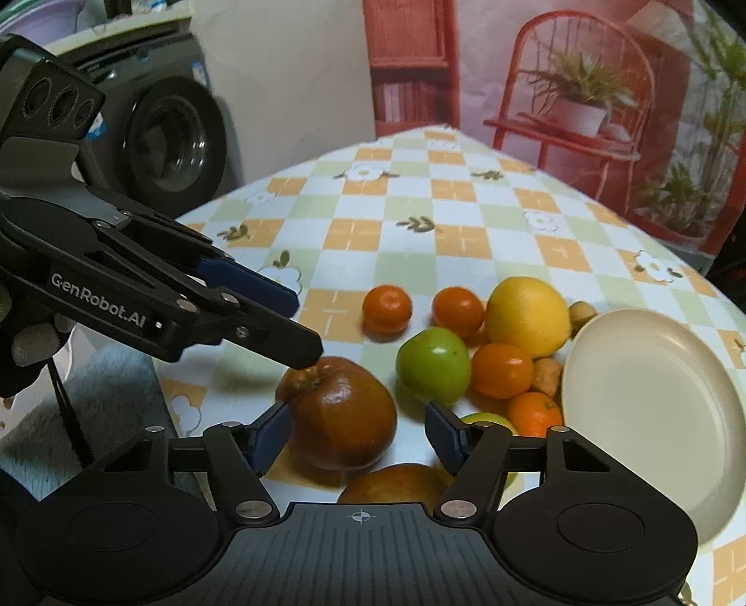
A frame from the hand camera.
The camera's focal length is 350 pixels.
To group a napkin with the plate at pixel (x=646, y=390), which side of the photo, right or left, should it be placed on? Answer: right
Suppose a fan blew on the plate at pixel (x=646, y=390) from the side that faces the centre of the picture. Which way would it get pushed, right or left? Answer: right
